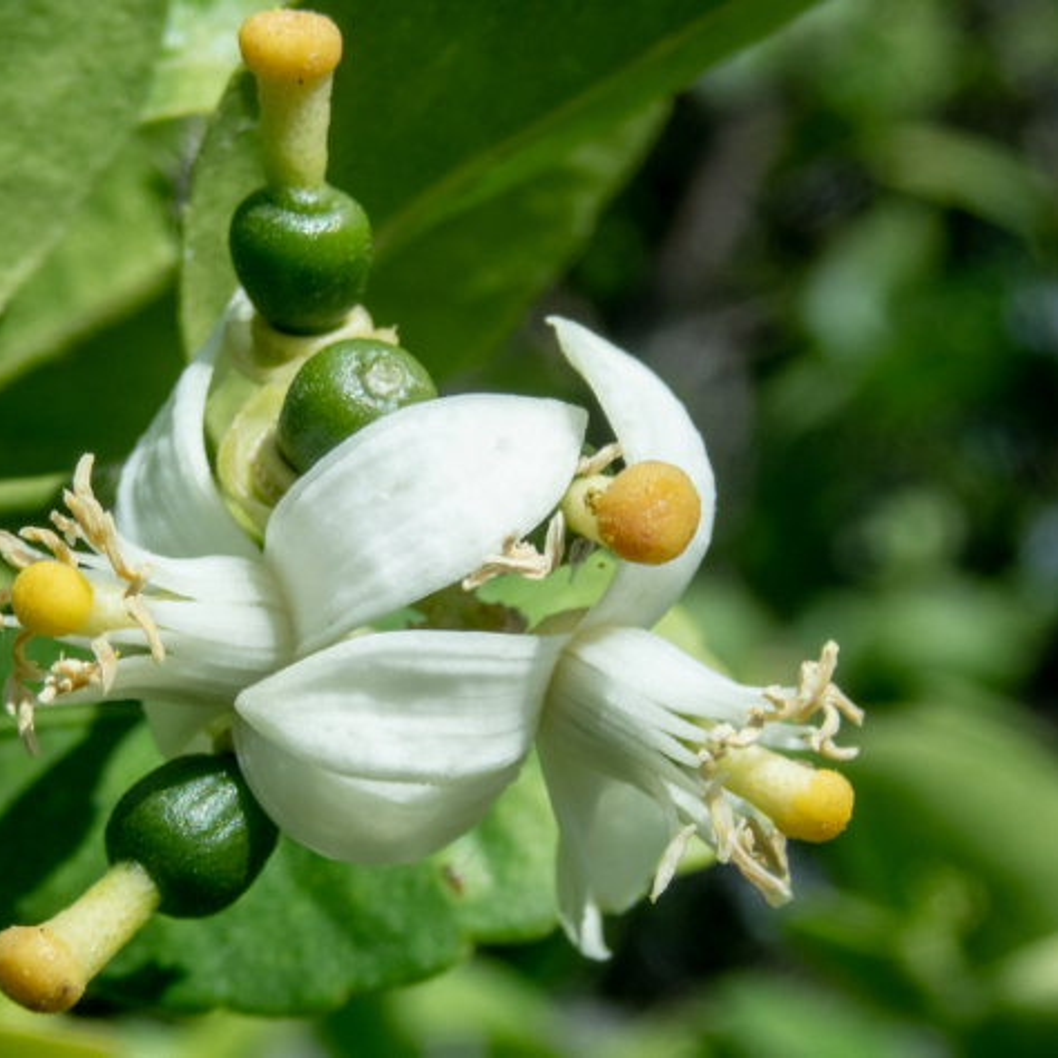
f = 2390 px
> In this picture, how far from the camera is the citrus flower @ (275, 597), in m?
roughly 0.118 meters
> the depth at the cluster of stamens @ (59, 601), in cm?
roughly 11.2 centimeters
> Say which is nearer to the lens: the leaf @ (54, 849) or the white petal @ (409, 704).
the white petal
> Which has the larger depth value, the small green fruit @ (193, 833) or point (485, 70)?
point (485, 70)
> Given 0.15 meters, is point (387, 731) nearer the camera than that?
yes
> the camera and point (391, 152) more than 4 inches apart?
yes
